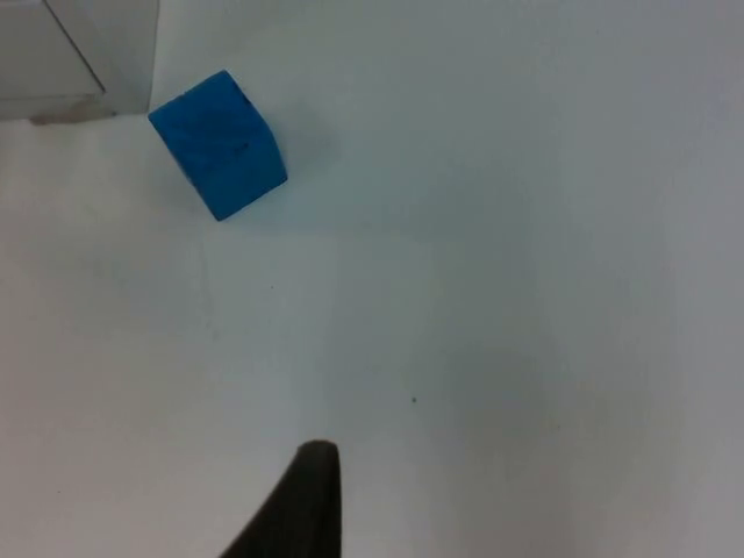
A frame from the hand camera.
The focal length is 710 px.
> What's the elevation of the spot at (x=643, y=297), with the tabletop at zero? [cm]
0.0 centimetres
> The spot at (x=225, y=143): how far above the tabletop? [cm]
5.1 centimetres
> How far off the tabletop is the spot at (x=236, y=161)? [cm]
4.5 centimetres
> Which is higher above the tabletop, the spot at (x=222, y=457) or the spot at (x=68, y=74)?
the spot at (x=68, y=74)
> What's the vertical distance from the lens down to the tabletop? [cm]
36.7 centimetres
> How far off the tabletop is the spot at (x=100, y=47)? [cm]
6.1 centimetres
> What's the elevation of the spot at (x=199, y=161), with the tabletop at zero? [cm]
5.0 centimetres
